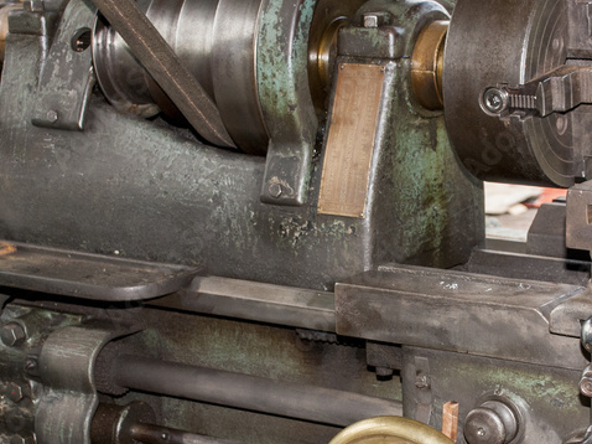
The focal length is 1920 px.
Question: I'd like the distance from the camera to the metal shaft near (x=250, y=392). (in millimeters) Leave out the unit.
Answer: 2032

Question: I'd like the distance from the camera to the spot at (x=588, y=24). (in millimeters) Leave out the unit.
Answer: 1950

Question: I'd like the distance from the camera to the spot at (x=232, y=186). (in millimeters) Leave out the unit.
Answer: 2062

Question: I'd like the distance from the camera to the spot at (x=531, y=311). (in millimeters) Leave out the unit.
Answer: 1811

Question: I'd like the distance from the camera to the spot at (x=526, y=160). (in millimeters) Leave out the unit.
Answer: 1958

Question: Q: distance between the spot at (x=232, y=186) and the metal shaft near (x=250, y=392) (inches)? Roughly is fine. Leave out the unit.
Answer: 9

